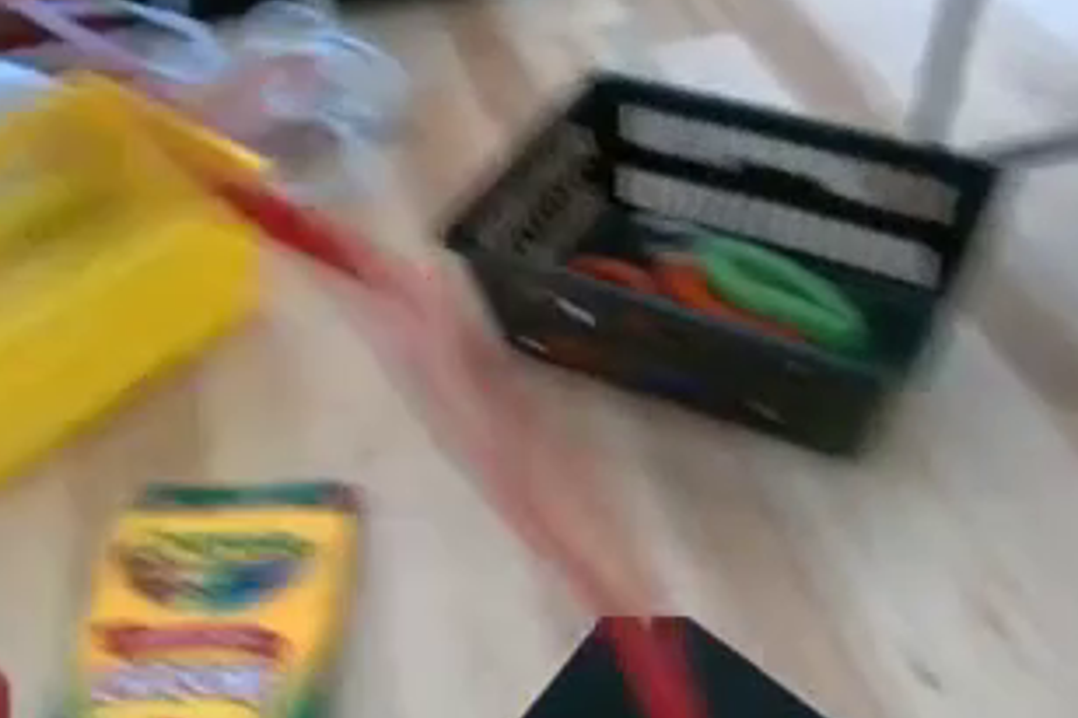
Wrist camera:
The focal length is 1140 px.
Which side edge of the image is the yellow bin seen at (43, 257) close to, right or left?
left
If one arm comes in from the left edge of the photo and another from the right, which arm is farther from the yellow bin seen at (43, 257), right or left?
right
